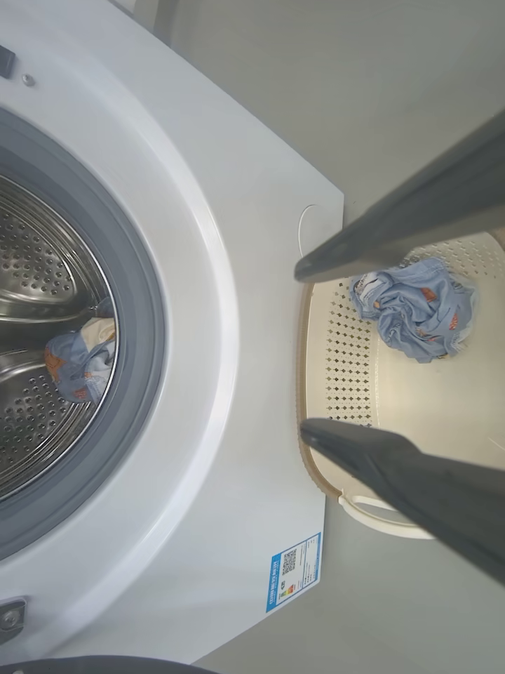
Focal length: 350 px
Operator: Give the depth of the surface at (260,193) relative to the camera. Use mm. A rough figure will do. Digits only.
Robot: 401
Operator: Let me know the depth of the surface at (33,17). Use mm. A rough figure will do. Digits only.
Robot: 232
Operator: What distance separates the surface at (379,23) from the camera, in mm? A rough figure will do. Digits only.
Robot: 555
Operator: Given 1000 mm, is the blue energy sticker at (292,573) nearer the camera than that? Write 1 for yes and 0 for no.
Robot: 1
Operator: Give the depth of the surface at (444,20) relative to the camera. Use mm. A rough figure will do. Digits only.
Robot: 481
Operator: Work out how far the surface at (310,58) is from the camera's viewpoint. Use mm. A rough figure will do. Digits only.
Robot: 649
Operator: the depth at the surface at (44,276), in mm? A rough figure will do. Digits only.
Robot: 511
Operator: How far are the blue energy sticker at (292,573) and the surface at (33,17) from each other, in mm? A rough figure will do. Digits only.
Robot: 594
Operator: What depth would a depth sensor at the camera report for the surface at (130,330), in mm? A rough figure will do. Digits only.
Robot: 310
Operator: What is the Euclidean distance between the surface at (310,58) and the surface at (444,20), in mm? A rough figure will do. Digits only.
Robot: 246
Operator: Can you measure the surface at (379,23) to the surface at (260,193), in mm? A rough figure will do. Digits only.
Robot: 424
